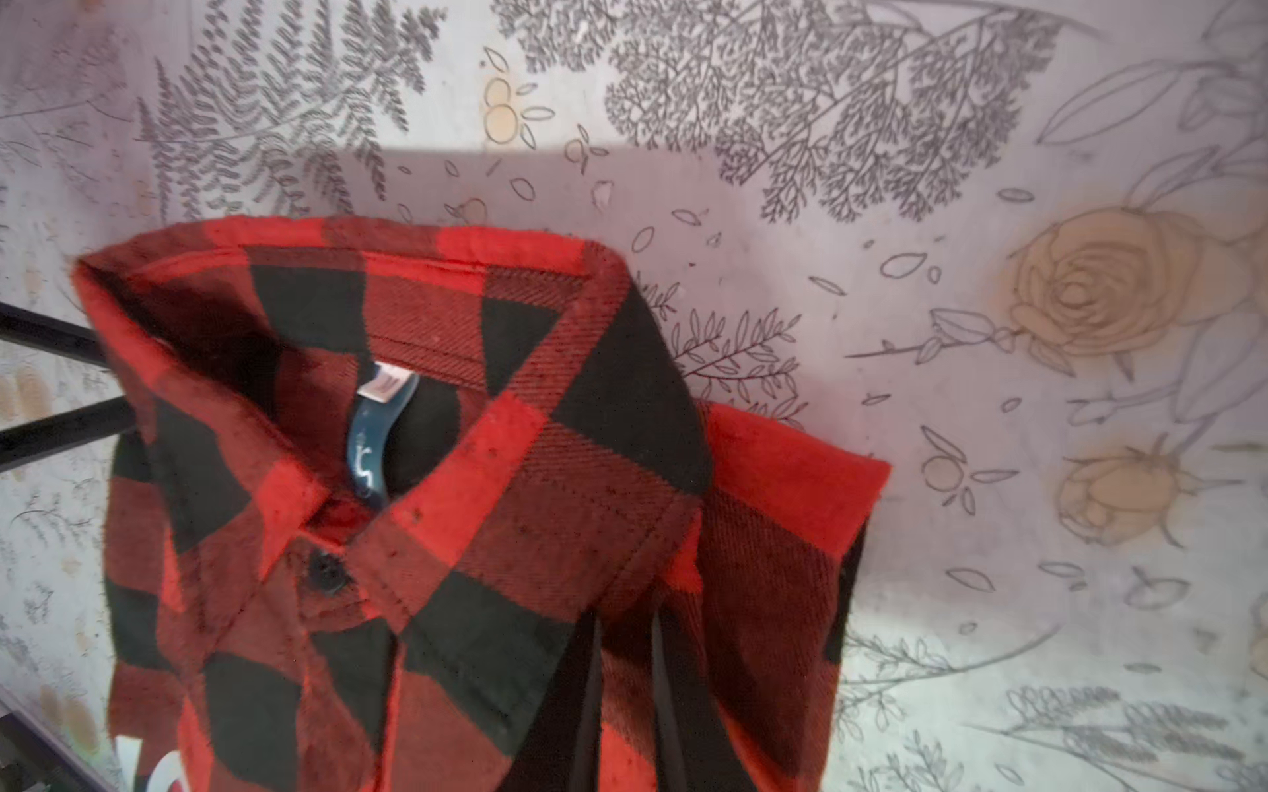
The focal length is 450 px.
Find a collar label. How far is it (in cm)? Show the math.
Pixel: (375, 439)
Edges: (359, 496), (393, 366)
Size in the image = sqrt((393 - 359)^2 + (496 - 366)^2) = 134 px
Actual size: about 3.2 cm
Distance = focal length * actual size / size in the image = 450 * 3.2 / 134 = 10.7 cm
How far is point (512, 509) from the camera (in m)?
0.085
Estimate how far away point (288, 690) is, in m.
0.125
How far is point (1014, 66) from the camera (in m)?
0.086
